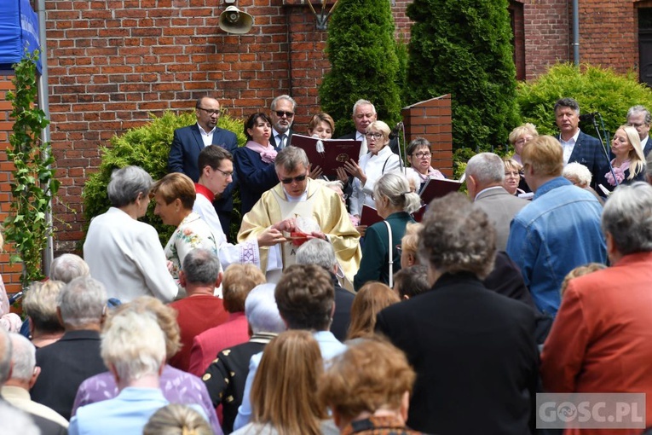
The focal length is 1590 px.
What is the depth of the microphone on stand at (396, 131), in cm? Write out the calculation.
Endpoints: (390, 136), (403, 125)
True size ≈ 16.7 cm
Apparent size = √((403 - 390)² + (136 - 125)²) = 17 px
Distance from the camera = focal length × true size / apparent size = 1590 × 16.7 / 17 = 1561.9 cm
